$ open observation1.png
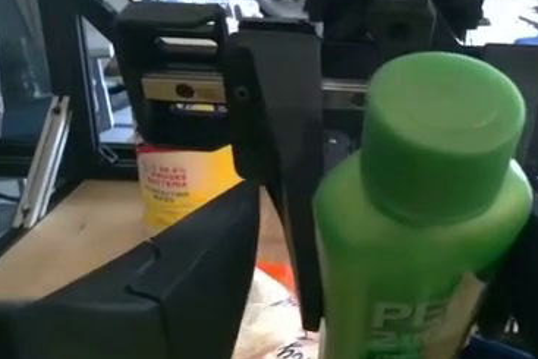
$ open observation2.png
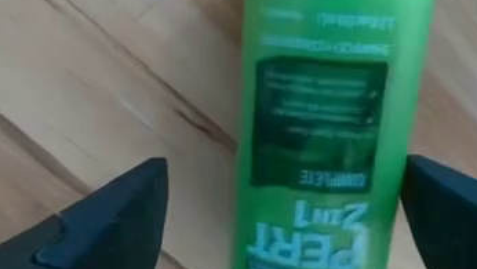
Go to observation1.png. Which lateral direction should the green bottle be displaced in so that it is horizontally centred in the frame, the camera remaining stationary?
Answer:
left
